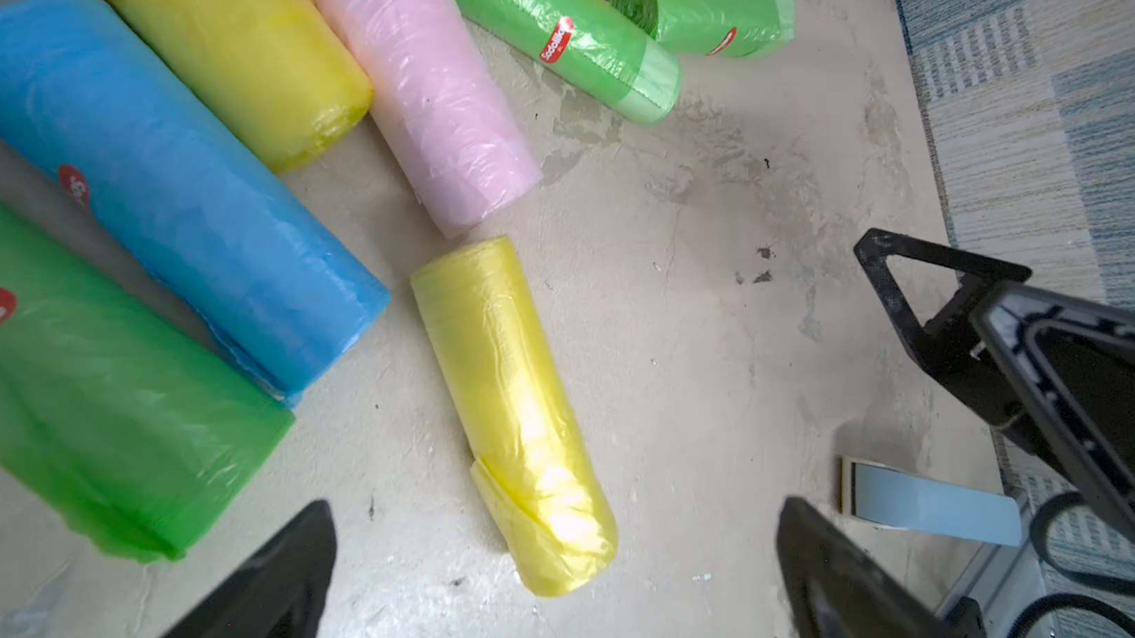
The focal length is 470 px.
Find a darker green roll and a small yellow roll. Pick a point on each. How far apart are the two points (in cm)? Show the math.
Darker green roll: at (58, 382), depth ≈ 11.1 cm
Small yellow roll: at (512, 396), depth ≈ 17.6 cm
Offset across the image ≈ 10.4 cm
Depth offset = 17.6 - 11.1 = 6.5 cm
Total distance = √(offset across the image² + depth offset²) = √(10.4² + 6.5²) = 12.3 cm
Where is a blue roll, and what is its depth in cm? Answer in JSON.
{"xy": [152, 173], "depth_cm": 12.7}
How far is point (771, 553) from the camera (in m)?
0.295
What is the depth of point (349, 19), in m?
0.167
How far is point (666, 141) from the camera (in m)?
0.298
